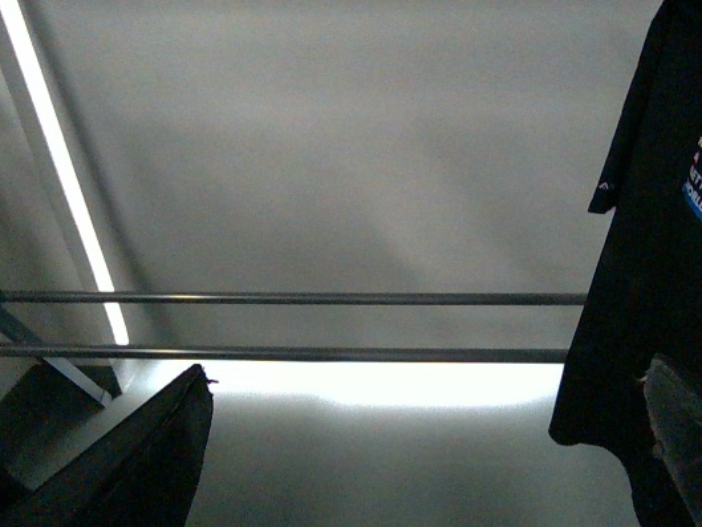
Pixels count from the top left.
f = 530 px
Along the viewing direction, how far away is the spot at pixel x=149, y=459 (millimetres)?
80
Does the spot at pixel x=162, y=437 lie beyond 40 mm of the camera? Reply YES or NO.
YES
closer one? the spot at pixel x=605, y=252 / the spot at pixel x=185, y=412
spot at pixel x=185, y=412
